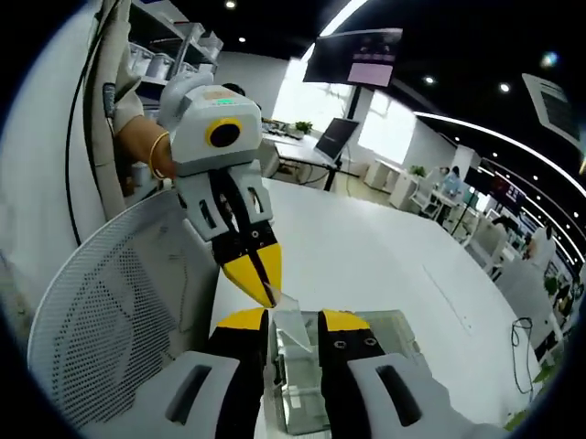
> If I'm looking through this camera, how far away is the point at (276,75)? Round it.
142 in.
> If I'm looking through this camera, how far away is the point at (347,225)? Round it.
24 in.
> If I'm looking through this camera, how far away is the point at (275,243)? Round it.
6 in.
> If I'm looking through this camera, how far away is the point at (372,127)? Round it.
172 in.
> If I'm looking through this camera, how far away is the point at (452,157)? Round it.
180 in.
